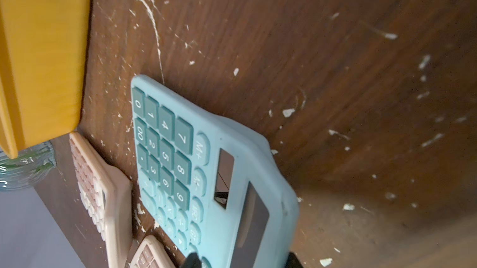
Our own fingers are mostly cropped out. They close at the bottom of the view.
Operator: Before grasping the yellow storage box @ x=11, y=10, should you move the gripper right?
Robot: No.
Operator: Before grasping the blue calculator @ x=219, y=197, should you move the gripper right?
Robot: No.
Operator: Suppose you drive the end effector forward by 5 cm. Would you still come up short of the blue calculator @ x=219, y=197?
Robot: No.
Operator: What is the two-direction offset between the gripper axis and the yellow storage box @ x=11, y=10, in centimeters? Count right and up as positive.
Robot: [-13.4, 9.9]
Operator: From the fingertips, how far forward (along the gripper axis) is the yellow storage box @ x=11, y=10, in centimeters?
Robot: 8.1
